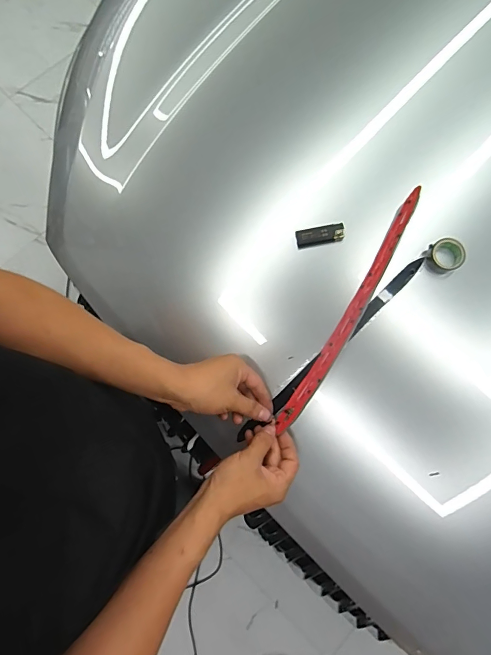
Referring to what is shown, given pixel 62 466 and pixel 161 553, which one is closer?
pixel 62 466

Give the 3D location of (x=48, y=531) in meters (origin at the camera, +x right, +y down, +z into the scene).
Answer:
(-0.148, 0.153, 0.298)

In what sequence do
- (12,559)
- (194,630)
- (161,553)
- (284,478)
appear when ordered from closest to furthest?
(12,559)
(161,553)
(284,478)
(194,630)

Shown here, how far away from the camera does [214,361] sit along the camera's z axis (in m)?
0.50

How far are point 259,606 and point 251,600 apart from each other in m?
0.03

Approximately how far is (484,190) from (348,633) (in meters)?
1.95

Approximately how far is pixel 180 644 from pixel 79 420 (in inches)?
54.51

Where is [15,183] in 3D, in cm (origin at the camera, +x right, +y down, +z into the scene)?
(-94.7, -59.5, 162.3)

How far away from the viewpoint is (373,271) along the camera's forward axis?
53.8cm

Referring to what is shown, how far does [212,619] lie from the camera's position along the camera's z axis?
4.406 feet

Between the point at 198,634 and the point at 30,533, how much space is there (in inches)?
54.10

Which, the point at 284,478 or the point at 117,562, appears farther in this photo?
the point at 284,478

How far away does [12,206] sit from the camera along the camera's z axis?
1.61 metres

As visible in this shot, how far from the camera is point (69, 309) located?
41.7 cm

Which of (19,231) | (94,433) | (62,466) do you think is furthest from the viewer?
(19,231)

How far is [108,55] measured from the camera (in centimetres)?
83.4

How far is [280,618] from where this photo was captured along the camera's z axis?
4.397 ft

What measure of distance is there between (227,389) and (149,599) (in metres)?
0.23

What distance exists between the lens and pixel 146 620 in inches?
15.39

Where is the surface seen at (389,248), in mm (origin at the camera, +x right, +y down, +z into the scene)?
(198, -109, 537)

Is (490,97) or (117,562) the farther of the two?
(490,97)

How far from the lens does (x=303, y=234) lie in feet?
1.84

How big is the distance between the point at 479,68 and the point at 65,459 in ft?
8.08
